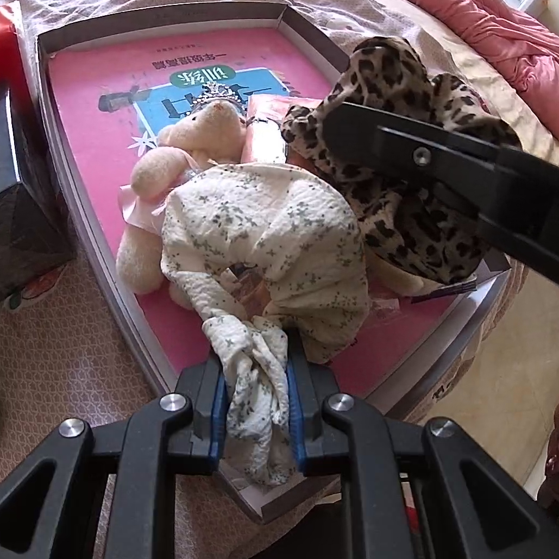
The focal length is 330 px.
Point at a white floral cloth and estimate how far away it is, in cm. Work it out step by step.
Pixel: (268, 248)
Edges: (207, 338), (367, 282)
Size in the image = √((367 - 207)² + (338 - 282)²) = 170 px
True size ≈ 5.5 cm
Distance = focal length · true size / size in the image = 330 · 5.5 / 170 = 10.7 cm
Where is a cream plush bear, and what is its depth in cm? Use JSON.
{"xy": [181, 161], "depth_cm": 13.7}
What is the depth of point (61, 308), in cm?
14.0
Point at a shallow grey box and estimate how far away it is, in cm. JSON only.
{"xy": [175, 16], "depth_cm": 21.3}
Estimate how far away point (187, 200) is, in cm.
11.1
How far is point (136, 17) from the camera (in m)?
0.196
